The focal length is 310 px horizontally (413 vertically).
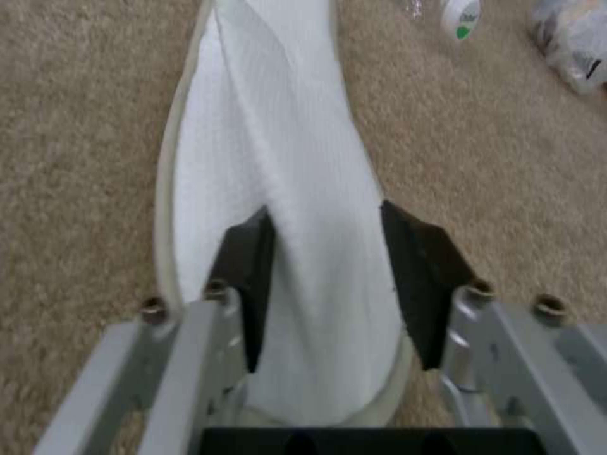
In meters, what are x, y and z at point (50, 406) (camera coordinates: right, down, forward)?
(-0.070, 0.038, 0.083)

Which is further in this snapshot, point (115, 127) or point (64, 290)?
point (115, 127)

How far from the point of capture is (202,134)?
0.145m

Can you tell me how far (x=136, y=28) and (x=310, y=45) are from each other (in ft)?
0.332

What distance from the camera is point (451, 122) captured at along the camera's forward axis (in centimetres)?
23.7

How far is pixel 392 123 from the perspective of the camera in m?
0.207

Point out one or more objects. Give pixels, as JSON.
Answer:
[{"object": "white slipper", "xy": [277, 158]}]

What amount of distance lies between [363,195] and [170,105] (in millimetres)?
103

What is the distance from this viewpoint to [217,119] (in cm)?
14.9

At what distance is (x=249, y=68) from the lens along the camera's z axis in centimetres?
15.4

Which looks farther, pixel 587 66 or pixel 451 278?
pixel 587 66

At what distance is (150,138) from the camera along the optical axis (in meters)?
0.133

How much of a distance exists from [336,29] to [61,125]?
0.187m

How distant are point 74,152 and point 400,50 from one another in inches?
9.69

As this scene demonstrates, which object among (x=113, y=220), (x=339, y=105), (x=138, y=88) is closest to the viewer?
(x=113, y=220)

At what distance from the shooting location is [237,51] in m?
0.155

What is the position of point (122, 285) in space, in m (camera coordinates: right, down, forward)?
(-0.062, 0.016, 0.102)

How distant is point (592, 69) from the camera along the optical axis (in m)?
0.356
